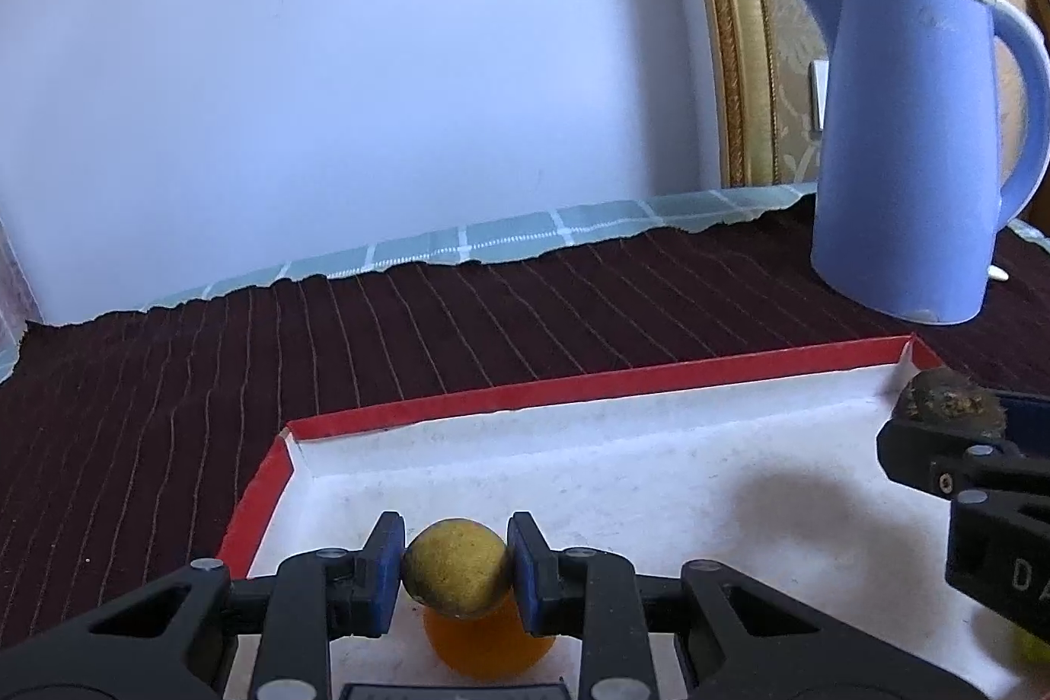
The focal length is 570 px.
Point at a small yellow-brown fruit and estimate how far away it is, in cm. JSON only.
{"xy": [458, 565], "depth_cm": 12.8}
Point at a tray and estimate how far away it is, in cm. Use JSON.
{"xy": [742, 461], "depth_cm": 22.5}
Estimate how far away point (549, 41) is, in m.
0.630
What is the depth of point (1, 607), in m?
0.224
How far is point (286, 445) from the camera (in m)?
0.249
